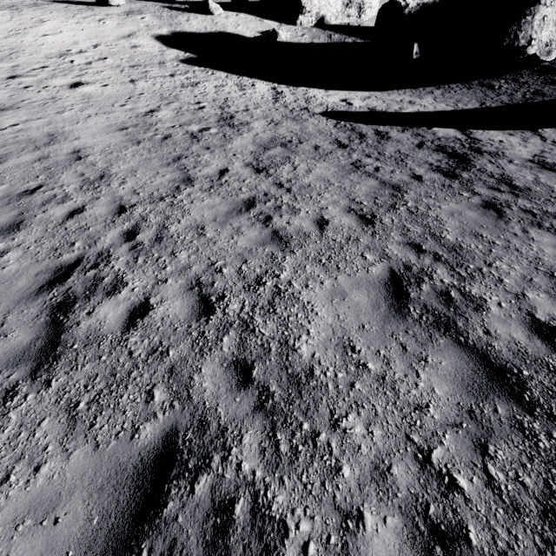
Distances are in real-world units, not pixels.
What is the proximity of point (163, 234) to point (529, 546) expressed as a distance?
21.4 ft

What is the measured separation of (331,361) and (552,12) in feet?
95.0

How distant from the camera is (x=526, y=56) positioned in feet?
61.3

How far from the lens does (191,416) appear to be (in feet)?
10.2

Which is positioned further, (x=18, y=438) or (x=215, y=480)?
(x=18, y=438)

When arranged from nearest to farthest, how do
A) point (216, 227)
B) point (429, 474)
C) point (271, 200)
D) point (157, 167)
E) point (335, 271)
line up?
point (429, 474) → point (335, 271) → point (216, 227) → point (271, 200) → point (157, 167)

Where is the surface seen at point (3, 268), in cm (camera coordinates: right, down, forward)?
(-506, -17, 511)

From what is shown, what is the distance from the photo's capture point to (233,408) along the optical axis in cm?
315

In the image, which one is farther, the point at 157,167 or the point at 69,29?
the point at 69,29

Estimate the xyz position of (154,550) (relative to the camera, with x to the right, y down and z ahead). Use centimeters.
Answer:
(-103, 227, 231)

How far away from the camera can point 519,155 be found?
968cm

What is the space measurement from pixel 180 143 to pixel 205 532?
11.2 m

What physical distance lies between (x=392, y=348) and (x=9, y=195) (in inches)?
376

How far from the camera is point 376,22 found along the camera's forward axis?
20062 millimetres

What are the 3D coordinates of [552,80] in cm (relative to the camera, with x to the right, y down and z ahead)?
(1772, -1277, 1797)

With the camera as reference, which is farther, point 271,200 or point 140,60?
point 140,60

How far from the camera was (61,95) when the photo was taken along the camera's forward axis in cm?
1363

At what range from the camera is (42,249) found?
554 centimetres

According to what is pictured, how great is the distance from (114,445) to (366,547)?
8.42 ft

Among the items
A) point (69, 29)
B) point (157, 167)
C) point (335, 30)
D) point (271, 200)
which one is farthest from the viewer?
point (335, 30)

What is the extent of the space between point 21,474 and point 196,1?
47.5 metres

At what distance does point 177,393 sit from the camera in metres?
3.32

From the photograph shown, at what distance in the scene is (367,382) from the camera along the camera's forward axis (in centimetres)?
334
